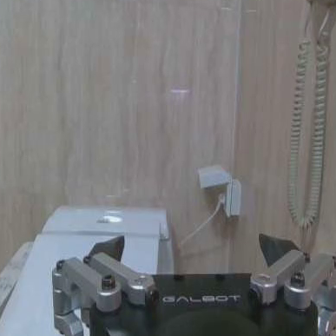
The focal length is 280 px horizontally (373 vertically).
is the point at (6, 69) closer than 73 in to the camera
Yep.
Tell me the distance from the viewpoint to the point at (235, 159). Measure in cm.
~115.2 cm.
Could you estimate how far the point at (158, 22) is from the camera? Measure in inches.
~44.5 in.
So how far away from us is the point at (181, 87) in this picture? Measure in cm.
~115.2 cm.
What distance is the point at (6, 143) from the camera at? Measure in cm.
~118.0 cm.
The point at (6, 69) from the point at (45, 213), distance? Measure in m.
~0.463 m.
